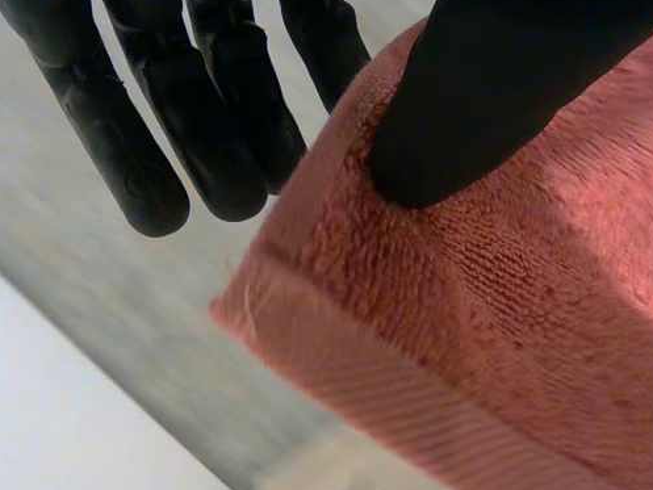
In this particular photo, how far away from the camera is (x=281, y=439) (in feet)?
2.427

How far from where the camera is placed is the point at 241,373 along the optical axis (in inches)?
28.43

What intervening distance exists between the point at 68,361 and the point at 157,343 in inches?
4.45

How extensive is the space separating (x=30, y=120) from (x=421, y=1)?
556mm

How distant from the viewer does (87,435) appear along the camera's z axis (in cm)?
57.6

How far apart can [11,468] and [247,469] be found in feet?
1.114

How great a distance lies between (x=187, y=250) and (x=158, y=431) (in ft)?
0.802

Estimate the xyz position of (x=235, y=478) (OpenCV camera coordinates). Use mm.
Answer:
(-129, 332, 734)

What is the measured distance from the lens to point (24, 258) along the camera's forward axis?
2.178 feet

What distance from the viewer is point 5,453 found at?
48.2cm

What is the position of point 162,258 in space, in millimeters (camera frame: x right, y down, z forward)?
(-224, 18, 691)

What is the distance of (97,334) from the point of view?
2.255ft

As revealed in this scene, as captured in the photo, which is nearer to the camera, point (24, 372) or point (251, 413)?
point (24, 372)

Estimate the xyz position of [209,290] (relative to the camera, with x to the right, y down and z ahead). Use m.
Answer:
(-0.162, 0.063, 0.707)

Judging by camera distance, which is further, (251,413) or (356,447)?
(251,413)

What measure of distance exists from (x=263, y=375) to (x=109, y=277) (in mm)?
251

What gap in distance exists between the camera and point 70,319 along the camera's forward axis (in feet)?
2.230

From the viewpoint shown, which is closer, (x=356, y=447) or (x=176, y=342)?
(x=356, y=447)

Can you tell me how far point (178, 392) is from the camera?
0.711 metres

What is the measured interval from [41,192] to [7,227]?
0.215 feet

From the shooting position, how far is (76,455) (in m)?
0.540
